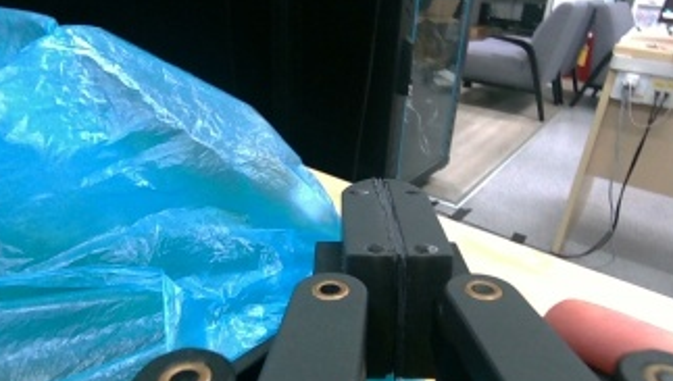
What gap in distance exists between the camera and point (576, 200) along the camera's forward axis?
1577mm

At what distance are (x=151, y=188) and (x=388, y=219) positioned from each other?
91mm

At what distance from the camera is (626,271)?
1571 millimetres

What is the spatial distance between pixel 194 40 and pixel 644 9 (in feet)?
12.687

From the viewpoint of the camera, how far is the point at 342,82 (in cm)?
147.0

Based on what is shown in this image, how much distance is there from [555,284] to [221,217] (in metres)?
0.393

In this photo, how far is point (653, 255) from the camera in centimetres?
167.2

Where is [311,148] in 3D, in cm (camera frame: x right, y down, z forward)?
(-8.9, -14.9, 162.5)

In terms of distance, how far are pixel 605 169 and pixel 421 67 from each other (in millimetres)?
705

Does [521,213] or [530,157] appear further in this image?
[530,157]

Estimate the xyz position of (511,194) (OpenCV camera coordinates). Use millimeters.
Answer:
(790, 19, 2033)

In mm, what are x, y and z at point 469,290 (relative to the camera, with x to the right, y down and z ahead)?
(21, 16, 72)

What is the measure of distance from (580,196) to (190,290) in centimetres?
169.4

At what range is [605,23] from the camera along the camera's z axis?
10.569ft

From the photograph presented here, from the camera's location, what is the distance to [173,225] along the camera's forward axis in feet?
0.490

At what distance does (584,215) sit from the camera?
1881 mm

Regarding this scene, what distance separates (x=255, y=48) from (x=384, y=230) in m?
1.493

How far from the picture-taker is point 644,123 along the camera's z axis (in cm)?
132.5

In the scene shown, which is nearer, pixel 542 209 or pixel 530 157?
pixel 542 209

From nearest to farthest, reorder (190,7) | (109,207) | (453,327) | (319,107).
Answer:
(453,327) < (109,207) < (190,7) < (319,107)

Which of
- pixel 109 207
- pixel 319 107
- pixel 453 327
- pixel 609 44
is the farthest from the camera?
pixel 609 44

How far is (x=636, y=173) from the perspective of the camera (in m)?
1.385

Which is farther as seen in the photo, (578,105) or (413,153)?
(578,105)
